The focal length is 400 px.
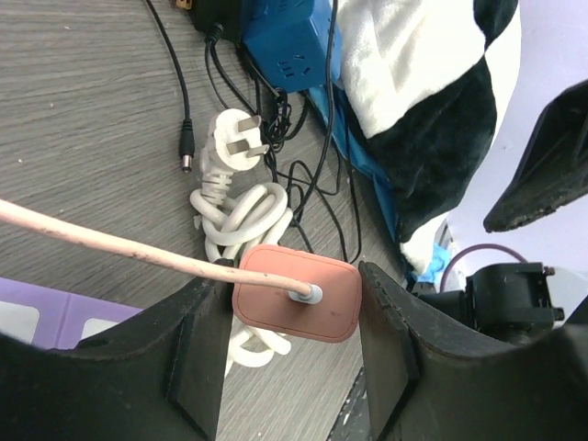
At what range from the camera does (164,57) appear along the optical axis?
0.820ft

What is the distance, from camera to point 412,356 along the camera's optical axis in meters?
0.072

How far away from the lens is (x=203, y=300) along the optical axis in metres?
0.101

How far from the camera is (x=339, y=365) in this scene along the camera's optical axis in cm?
33.5

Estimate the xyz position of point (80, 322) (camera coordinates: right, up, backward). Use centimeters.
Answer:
(-7.7, -3.7, -14.3)

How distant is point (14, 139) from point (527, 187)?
0.695ft

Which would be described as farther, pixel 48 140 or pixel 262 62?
pixel 262 62

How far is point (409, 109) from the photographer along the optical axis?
0.384 m

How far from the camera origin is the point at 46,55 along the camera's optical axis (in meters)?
0.188

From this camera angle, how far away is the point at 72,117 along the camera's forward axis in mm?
191

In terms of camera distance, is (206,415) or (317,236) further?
(317,236)

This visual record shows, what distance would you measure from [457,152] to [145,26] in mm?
308

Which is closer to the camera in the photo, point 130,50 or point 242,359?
point 242,359

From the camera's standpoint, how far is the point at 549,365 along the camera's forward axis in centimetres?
3.7

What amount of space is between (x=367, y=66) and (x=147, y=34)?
0.646 feet

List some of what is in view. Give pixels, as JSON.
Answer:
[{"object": "coiled white cord", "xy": [246, 217]}]

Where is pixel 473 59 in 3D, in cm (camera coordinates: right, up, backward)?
(17.2, 15.4, -37.6)

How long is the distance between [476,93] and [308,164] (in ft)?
0.608
